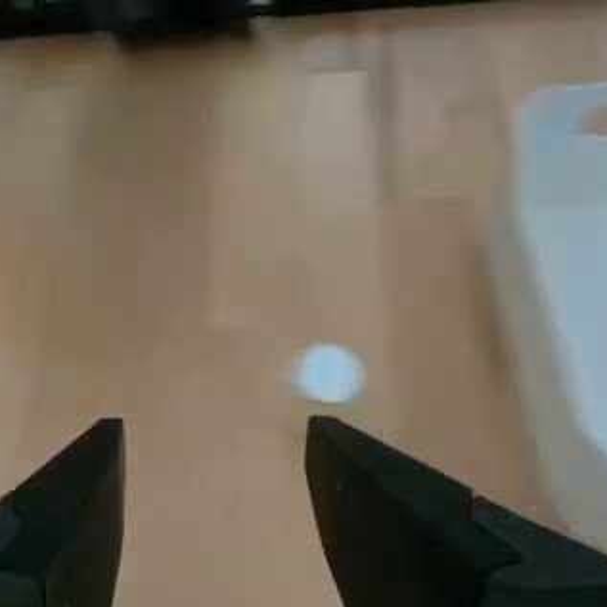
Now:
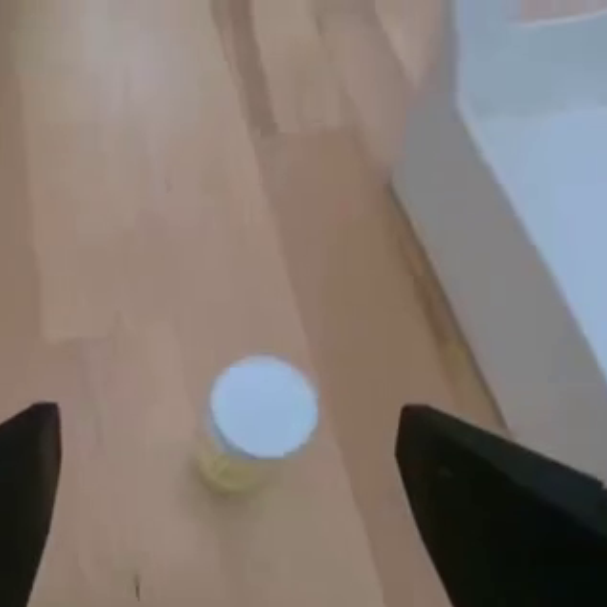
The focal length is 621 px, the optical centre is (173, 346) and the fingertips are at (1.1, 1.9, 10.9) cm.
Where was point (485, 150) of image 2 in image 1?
[526, 233]
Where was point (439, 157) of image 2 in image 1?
[506, 234]
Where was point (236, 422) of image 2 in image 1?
[309, 381]
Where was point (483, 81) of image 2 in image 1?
[546, 181]
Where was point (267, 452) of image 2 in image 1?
[325, 400]
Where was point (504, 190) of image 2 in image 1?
[533, 265]
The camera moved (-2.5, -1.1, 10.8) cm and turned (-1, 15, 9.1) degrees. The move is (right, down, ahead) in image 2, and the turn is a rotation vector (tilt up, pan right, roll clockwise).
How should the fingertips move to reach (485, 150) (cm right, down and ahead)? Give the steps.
Same point in image 1: (526, 233)
Lens distortion: small
Without the rotation = (526, 233) rotated by (1, -15, -9.1) degrees = (316, 196)
Parallax in x = 316 - 485 = -169 px
Pixels from centre = 316 - 173 = 143 px
Depth = (focal length * move right - pixels from centre * move ahead) / parallax = (621 * (-2.5) - 143 * 10.8) / (-169) = (-1552.5 - 1544.4) / (-169) = -3096.9 / (-169) = 18.3 cm
Right of the camera = (x - centre x) * depth / focal length = (485 - 173) * 18.3 / 621 = 9.2 cm
Down from the camera = (y - centre y) * depth / focal length = (150 - 346) * 18.3 / 621 = -5.8 cm
Offset = (right, down, depth) - fingertips = (9.2, -5.8, 18.3) - (1.1, 1.9, 10.9) = (8.1, -7.7, 7.4) cm
Is that point where the fingertips would close? no
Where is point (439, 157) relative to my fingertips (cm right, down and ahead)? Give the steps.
Same point in image 1: (506, 234)
Lens distortion: small
Without the rotation = (506, 234) rotated by (1, -15, -9.1) degrees = (300, 199)
Parallax in x = 300 - 439 = -139 px
Pixels from centre = 300 - 173 = 127 px
Depth = (focal length * move right - pixels from centre * move ahead) / parallax = (621 * (-2.5) - 127 * 10.8) / (-139) = (-1552.5 - 1371.6) / (-139) = -2924.1 / (-139) = 21.0 cm
Right of the camera = (x - centre x) * depth / focal length = (439 - 173) * 21.0 / 621 = 9.0 cm
Down from the camera = (y - centre y) * depth / focal length = (157 - 346) * 21.0 / 621 = -6.4 cm
Offset = (right, down, depth) - fingertips = (9.0, -6.4, 21.0) - (1.1, 1.9, 10.9) = (7.9, -8.3, 10.1) cm
Is that point where the fingertips would close? no
